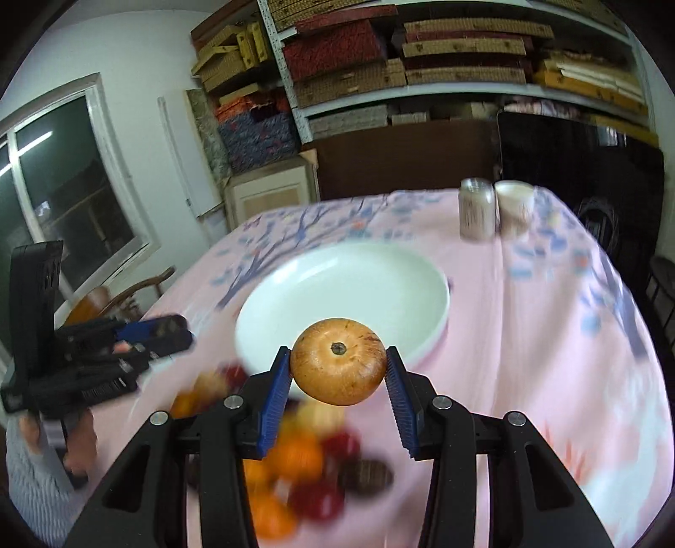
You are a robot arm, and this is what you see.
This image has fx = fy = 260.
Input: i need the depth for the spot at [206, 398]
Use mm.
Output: 241 millimeters
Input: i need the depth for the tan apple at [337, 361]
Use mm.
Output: 107 millimeters
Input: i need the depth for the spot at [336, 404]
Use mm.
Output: 110 millimeters
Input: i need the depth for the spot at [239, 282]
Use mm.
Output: 467 millimeters
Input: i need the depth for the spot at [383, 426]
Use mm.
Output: 203 millimeters
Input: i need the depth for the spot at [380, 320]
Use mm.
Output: 299 millimeters
